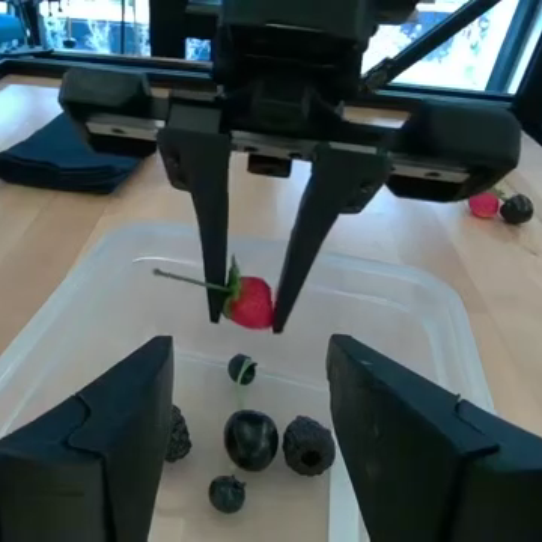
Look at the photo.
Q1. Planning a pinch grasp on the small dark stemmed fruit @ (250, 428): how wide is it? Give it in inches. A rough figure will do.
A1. Approx. 1 in.

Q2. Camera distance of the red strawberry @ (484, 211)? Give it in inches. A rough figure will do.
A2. Approx. 17 in.

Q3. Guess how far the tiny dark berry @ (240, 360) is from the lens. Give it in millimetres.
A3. Approx. 266 mm.

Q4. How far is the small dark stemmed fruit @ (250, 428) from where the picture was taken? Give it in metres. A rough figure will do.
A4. Approx. 0.21 m.

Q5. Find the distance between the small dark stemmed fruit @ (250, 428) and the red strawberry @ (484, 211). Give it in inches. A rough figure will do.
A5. Approx. 14 in.

